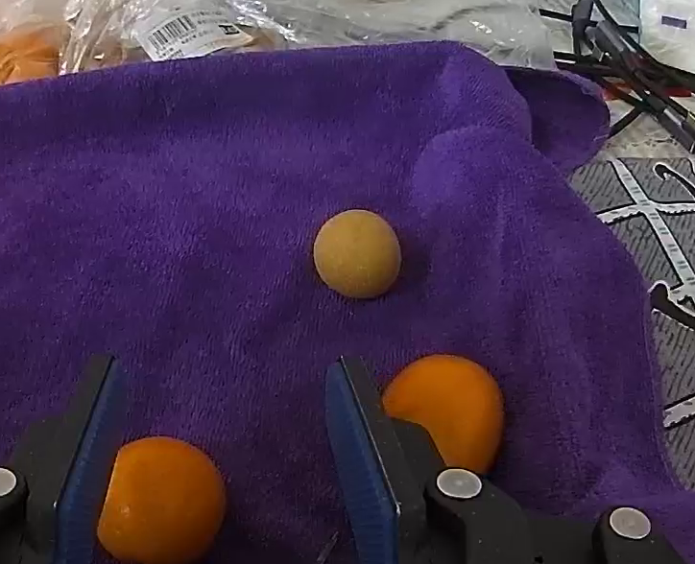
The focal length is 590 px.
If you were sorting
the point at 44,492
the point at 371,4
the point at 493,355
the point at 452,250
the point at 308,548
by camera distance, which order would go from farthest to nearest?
1. the point at 371,4
2. the point at 452,250
3. the point at 493,355
4. the point at 308,548
5. the point at 44,492

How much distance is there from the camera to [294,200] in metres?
0.21

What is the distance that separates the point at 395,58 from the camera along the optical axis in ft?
0.74

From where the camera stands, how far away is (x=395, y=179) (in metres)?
0.22

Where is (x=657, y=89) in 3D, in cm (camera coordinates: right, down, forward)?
(15.6, -8.7, 25.1)

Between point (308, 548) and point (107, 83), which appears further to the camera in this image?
point (107, 83)

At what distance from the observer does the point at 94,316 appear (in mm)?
181

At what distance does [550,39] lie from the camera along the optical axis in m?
0.29

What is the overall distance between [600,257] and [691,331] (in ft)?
0.14

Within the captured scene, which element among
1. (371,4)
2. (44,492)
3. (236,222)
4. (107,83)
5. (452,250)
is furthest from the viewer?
(371,4)

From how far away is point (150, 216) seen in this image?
21.3 centimetres

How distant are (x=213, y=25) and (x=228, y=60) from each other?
44 millimetres

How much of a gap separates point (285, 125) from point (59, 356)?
0.425ft

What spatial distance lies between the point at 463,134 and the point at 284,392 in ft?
0.32

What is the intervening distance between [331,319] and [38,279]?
0.354 ft

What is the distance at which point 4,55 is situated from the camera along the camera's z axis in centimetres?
27.8

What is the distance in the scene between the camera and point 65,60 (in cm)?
26.8

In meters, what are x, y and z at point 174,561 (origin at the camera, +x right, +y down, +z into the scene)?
(-0.036, 0.064, 0.118)

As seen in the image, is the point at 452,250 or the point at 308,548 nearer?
the point at 308,548

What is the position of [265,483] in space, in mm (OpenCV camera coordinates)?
(-19, 52, 146)

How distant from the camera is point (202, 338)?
0.17 meters

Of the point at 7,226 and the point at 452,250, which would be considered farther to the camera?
the point at 7,226

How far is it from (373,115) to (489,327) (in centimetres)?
10.9
